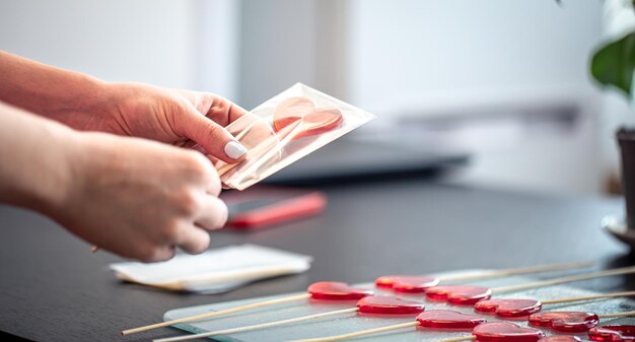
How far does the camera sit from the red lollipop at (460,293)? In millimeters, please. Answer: 907 millimeters
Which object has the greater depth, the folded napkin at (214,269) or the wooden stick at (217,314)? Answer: the folded napkin
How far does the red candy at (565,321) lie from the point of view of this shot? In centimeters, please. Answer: 83.8 centimeters
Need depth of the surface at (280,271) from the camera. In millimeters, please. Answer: 1019 millimeters
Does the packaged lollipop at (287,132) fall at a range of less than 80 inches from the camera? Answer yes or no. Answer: yes
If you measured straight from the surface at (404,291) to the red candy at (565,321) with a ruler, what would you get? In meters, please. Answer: 0.132 meters
